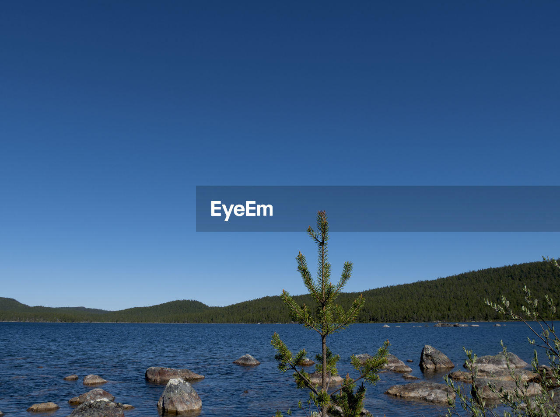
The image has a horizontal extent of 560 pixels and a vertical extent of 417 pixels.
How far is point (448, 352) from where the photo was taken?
5206cm

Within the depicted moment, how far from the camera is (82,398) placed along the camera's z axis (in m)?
24.8

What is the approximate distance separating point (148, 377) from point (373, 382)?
32.0 m

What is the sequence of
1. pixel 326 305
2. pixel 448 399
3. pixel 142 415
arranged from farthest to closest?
pixel 142 415 > pixel 326 305 > pixel 448 399

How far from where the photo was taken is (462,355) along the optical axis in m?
47.6

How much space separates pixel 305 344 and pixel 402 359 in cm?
3266

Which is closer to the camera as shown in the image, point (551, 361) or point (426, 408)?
point (551, 361)

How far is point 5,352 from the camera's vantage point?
195 ft

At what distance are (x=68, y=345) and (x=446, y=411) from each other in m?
76.4

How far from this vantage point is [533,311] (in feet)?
17.7

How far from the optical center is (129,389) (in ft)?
97.6

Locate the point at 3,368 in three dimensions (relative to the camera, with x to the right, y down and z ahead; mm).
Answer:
(-31018, 17973, 41031)

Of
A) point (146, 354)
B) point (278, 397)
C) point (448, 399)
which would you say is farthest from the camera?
point (146, 354)

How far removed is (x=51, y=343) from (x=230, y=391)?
68.8 meters

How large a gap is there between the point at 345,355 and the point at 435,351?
14526 mm

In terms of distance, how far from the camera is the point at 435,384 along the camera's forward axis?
27.5m

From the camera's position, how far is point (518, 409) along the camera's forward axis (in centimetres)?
551

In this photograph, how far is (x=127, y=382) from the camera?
3281 centimetres

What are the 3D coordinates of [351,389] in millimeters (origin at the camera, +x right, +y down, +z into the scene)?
(1452, 3672, 7430)

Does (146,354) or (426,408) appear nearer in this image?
(426,408)

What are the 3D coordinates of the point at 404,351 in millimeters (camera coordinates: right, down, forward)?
(19279, 22116, 56500)

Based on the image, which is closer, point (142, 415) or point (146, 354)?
point (142, 415)

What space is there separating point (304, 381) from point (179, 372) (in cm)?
3103
